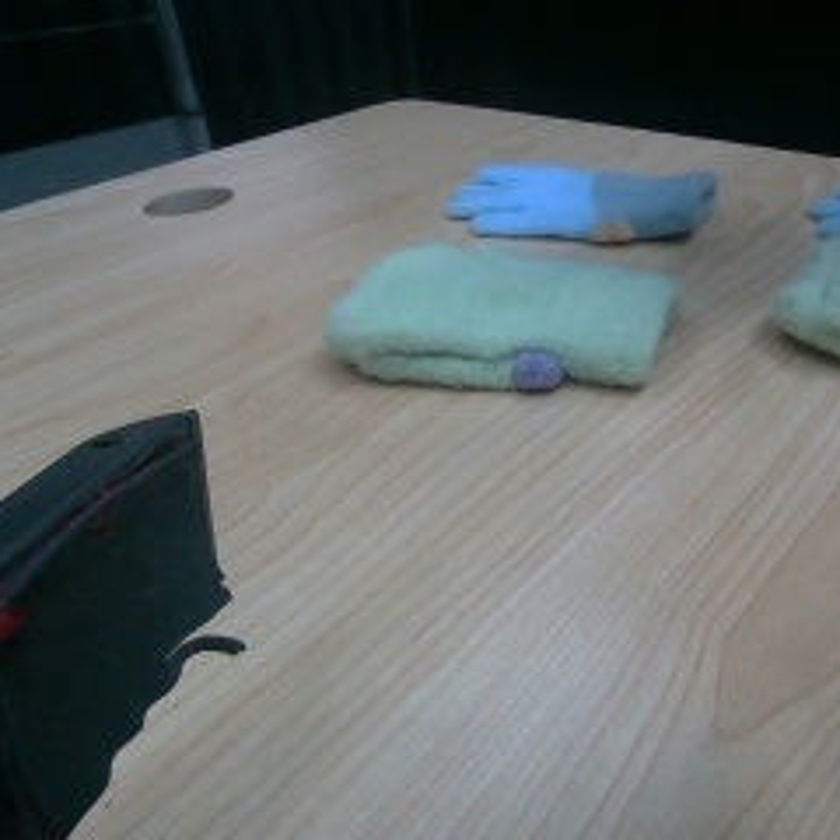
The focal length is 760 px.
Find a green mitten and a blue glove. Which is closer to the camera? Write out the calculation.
Green mitten: pixel (502, 320), depth ~ 24.8 cm
Blue glove: pixel (561, 201), depth ~ 36.8 cm
Comparison: 24.8 < 36.8
Closer to the camera: green mitten
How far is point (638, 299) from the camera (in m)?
0.254
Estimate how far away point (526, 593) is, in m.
0.174
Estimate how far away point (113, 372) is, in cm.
27.1
